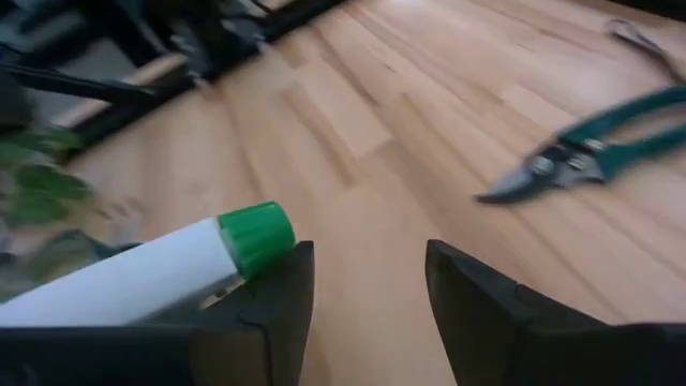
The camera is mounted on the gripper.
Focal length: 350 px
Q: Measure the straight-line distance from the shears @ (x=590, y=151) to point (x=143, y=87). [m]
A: 0.55 m
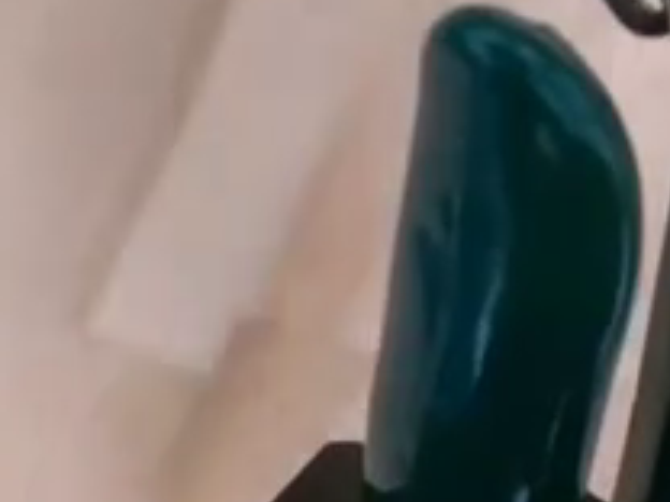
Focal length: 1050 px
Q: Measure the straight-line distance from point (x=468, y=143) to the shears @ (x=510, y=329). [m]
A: 0.01 m
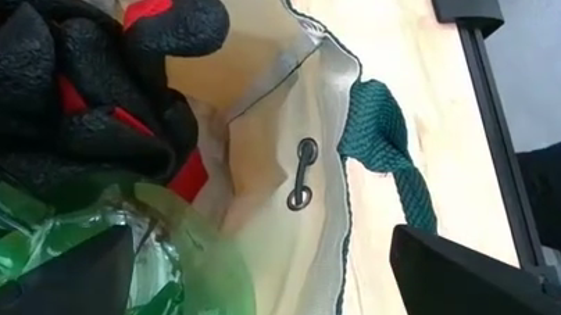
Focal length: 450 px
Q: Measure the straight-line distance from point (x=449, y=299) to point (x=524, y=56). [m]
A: 1.72 m
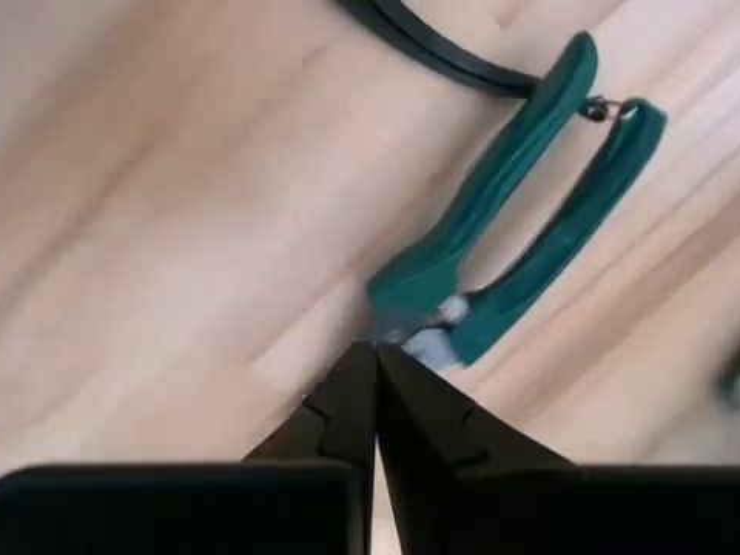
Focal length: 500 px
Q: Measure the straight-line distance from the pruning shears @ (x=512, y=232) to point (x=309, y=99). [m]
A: 0.09 m
